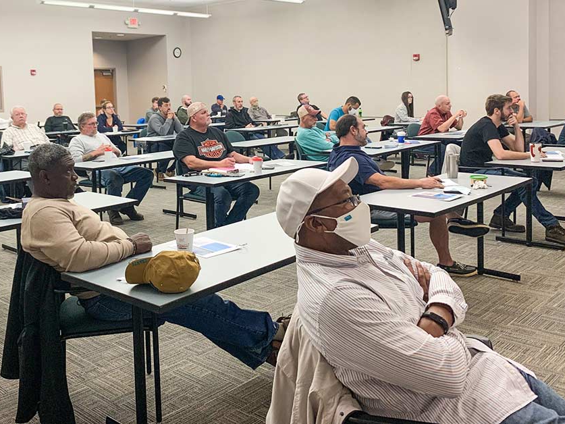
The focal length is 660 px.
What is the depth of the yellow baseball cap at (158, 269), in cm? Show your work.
Edges: (125, 272), (200, 272)
Real span ≈ 25.1 cm
Span in pixels = 200 - 125 = 75 px
Depth = focal length · real span / span in pixels = 660 · 25.1 / 75 = 220.9 cm
